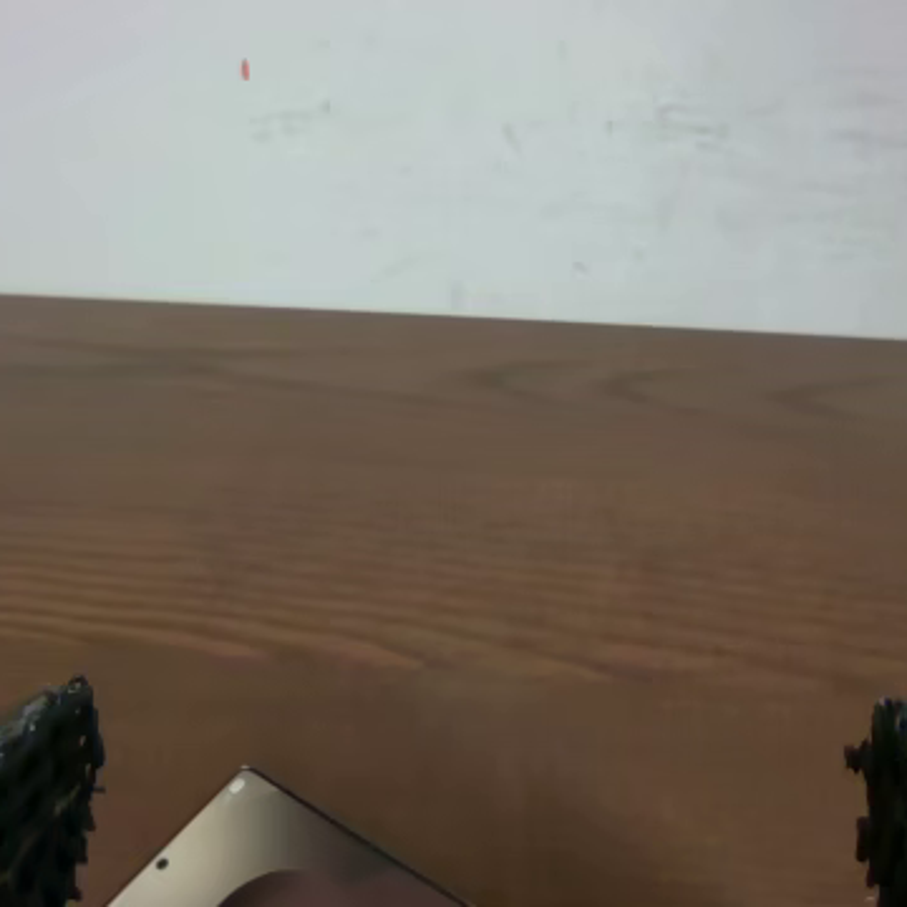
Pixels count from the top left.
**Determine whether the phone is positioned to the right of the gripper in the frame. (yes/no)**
no

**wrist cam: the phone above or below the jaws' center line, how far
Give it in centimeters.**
down by 14.2cm

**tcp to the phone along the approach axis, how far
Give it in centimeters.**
9.4cm

